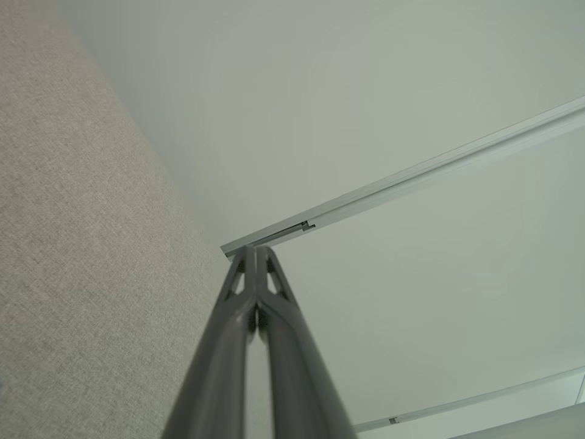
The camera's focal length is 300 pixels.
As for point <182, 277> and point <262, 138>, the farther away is point <262, 138>.
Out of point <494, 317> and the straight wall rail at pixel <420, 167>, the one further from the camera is point <494, 317>.
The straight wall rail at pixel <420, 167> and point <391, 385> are 33.5 in apart.
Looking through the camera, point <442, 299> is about 37.4 in away.
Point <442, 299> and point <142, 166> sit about 37.0 in from each other.
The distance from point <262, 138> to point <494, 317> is 37.1 in.
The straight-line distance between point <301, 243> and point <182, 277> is 21.2 in.
